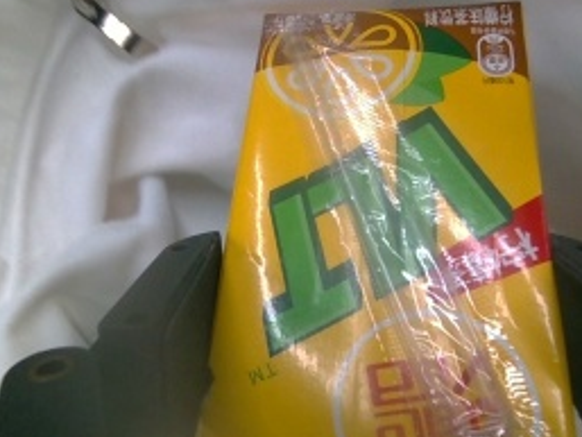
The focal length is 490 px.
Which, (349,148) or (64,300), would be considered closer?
(349,148)

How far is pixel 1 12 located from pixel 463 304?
0.561 feet

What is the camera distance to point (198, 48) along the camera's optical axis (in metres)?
0.170

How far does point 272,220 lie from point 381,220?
0.018 meters

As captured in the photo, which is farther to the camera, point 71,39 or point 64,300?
point 71,39

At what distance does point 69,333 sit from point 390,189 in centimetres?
10.0

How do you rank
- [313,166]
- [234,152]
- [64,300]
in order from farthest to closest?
1. [234,152]
2. [64,300]
3. [313,166]

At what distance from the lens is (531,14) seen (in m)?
0.179

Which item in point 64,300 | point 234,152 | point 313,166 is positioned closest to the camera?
point 313,166

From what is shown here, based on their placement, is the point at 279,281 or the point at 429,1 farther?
the point at 429,1

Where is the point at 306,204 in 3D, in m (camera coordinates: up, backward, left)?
(0.002, -0.084, -0.003)

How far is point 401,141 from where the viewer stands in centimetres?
8.5

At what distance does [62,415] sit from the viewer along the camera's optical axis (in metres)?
0.056

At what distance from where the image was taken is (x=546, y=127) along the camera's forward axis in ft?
0.550

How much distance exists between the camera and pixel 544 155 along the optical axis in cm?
16.9

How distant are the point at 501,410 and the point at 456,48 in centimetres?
6.4

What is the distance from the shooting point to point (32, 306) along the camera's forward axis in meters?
0.134

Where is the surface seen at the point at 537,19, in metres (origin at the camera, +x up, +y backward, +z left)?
(0.074, -0.178, -0.092)

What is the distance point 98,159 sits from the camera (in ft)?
0.530

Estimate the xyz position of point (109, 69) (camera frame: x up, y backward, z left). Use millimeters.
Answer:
(55, -189, 66)

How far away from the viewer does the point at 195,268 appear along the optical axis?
0.082 metres

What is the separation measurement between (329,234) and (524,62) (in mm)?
48
